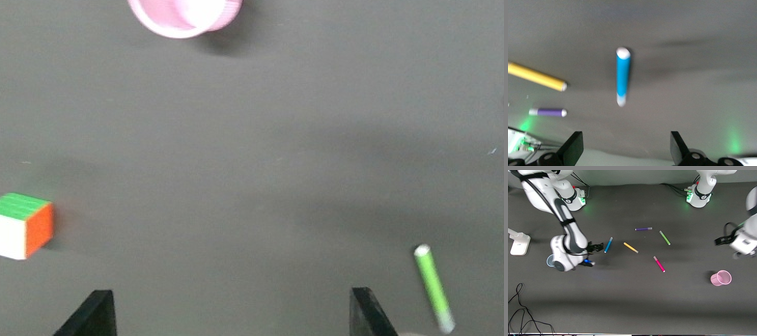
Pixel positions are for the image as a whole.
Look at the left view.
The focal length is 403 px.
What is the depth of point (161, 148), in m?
0.507
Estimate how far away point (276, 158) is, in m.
0.491
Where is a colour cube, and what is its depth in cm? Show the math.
Position in the image: (14, 225)
Endpoints: (7, 258), (20, 193)
Size in the image = sqrt((20 - 7)^2 + (258 - 193)^2) = 66 px
Actual size: about 8.6 cm
Distance from the camera = focal length * actual size / size in the image = 403 * 8.6 / 66 = 52.5 cm
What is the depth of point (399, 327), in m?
0.547
